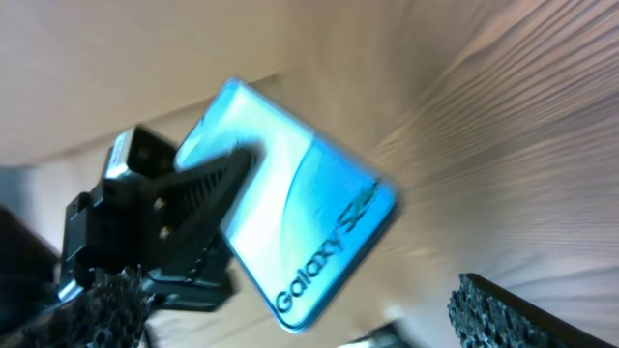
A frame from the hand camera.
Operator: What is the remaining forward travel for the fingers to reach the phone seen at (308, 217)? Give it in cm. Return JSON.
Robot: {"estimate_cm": 4.6}
